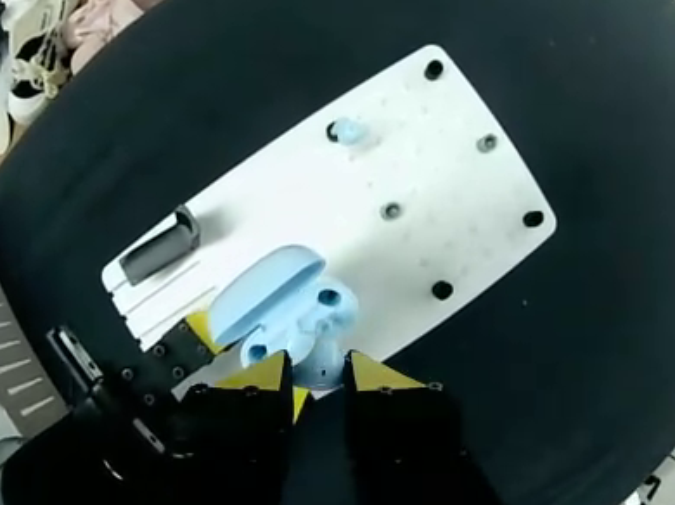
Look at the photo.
Input: What's the range from the camera to the case at column 298, row 306? Use inches.
Output: 4.7 in.
Input: Determine the distance from the case at column 298, row 306 to the point at column 603, row 277. Use inches.
Output: 10.1 in.
Input: The point at column 177, row 163 and the point at column 109, row 291: distance? Use inches.
Output: 4.3 in.
